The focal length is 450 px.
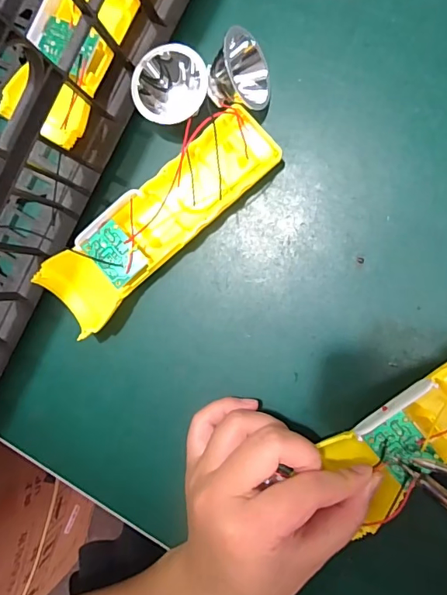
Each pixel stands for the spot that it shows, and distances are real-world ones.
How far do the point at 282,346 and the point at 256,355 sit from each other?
1.8 centimetres

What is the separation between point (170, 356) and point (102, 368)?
4.7cm

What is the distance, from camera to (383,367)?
268 mm

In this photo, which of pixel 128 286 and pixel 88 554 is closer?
pixel 128 286

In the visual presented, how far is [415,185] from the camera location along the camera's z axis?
263 mm

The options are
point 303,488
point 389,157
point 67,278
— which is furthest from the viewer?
point 67,278

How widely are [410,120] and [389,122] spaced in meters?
0.012

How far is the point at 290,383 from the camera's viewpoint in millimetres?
277

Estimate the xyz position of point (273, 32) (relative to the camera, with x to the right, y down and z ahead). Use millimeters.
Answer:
(31, -162, 275)

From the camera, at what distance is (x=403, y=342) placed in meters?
0.266

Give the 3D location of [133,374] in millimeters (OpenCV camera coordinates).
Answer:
(-59, 51, 298)

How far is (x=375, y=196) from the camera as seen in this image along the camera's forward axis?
0.878ft

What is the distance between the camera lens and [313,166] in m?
0.274

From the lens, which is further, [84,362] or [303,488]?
[84,362]

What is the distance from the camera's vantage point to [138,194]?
26.8 cm

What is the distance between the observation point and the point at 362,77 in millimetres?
267

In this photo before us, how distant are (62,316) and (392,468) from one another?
0.220 metres

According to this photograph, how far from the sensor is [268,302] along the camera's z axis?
0.919 ft

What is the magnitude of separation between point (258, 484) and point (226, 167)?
0.583 ft

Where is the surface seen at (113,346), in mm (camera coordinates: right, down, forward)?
(-73, 33, 298)

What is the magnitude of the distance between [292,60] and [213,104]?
56mm

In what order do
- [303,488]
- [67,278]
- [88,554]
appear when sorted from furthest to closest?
[88,554] → [67,278] → [303,488]

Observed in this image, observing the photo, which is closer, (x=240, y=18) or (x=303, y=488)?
(x=303, y=488)
